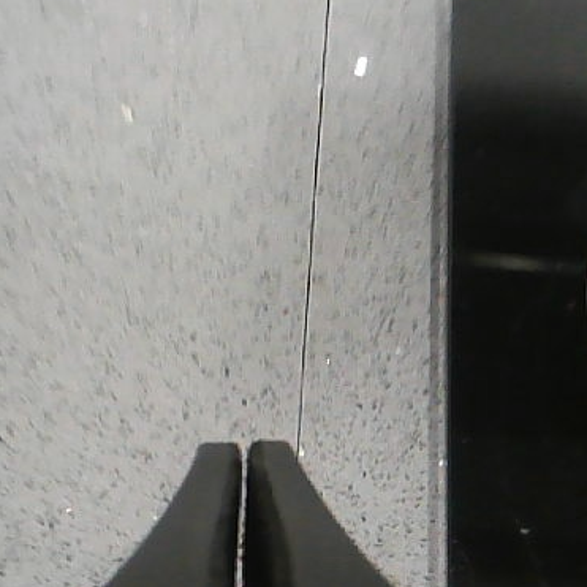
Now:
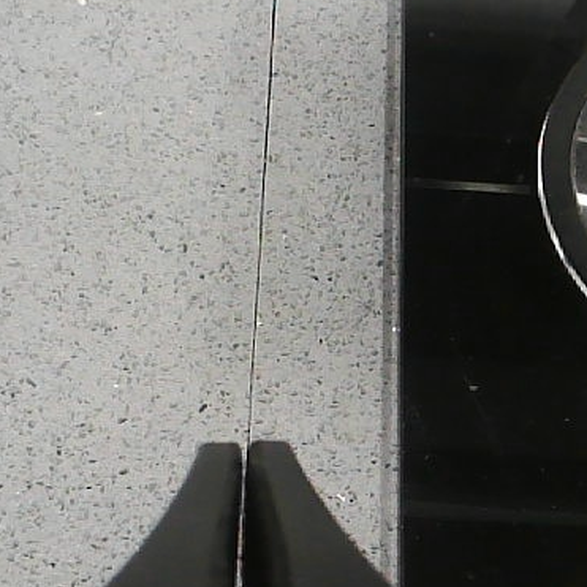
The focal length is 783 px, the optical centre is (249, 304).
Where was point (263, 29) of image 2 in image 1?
[308, 144]
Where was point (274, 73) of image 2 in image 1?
[319, 191]
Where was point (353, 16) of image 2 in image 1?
[399, 131]
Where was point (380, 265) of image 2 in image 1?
[426, 393]
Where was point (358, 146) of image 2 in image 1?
[403, 267]
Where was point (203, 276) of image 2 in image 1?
[245, 401]
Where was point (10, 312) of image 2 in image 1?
[51, 437]
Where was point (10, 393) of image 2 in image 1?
[49, 523]
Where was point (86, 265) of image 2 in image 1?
[127, 388]
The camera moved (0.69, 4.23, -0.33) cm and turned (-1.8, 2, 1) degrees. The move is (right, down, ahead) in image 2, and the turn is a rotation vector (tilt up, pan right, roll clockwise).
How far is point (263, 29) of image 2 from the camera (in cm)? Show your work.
Same point in image 1: (308, 144)
Lens distortion: small
Without the rotation = (308, 144) rotated by (1.8, -2, -1) degrees = (278, 118)
Disparity in y = 118 - 29 = 89 px
Pixels from centre = 118 - 304 = -186 px
Depth = (focal length × move down - pixels from centre × move ahead) / disparity = (783 × 4.23 - (-186) × (-0.33)) / 89 = (3312.09 - 61.38) / 89 = 3250.71 / 89 = 36.5 cm
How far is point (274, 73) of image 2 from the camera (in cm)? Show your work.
Same point in image 1: (319, 191)
Lens distortion: small
Without the rotation = (319, 191) rotated by (1.8, -2, -1) degrees = (290, 165)
Disparity in y = 165 - 73 = 92 px
Pixels from centre = 165 - 304 = -139 px
Depth = (focal length × move down - pixels from centre × move ahead) / disparity = (783 × 4.23 - (-139) × (-0.33)) / 92 = (3312.09 - 45.87) / 92 = 3266.22 / 92 = 35.5 cm
